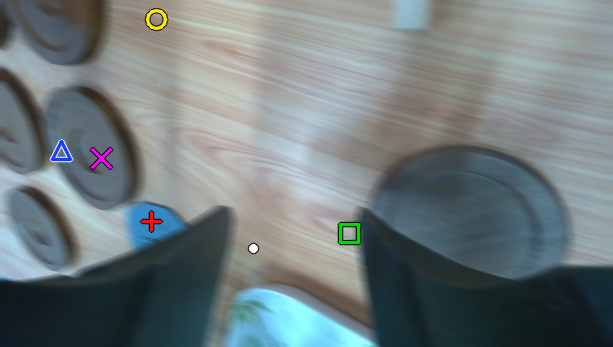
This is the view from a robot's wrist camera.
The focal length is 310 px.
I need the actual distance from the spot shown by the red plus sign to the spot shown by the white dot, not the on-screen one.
approximately 10.7 cm

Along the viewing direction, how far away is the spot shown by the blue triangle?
approximately 28.6 cm

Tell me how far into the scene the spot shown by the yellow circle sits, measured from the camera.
approximately 19.8 cm

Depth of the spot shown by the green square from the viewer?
approximately 19.0 cm

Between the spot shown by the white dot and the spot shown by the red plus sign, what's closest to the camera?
the spot shown by the white dot

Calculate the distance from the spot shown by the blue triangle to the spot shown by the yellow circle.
approximately 17.6 cm

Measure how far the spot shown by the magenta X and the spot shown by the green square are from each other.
approximately 22.0 cm

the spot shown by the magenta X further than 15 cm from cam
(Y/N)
Y

